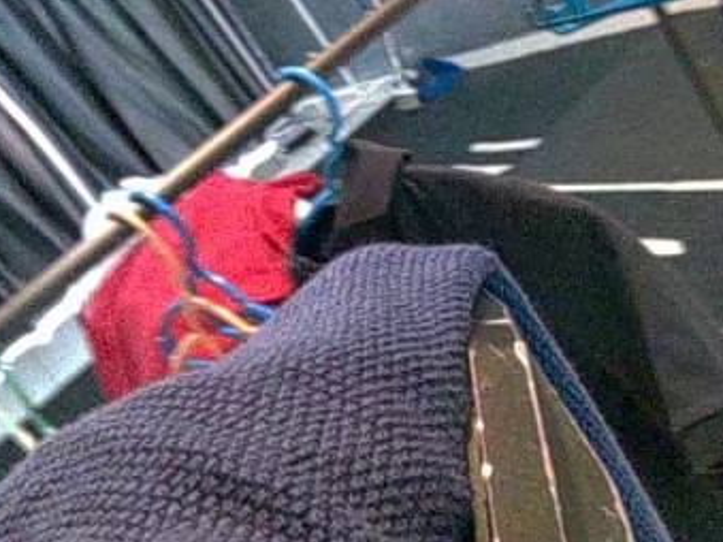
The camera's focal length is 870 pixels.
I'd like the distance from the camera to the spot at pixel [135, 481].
It's 0.074m away.

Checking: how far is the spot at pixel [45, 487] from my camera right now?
Its depth is about 0.081m.

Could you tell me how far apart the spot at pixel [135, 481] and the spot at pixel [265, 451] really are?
My estimate is 0.011m.

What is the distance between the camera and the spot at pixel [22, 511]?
0.081m.

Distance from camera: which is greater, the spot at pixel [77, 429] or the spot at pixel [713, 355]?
The spot at pixel [713, 355] is more distant.

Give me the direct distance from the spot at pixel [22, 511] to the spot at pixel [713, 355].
It's about 0.474m.

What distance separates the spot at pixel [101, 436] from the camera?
Roughly 0.081m from the viewpoint.

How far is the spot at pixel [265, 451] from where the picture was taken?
It's 0.073m away.

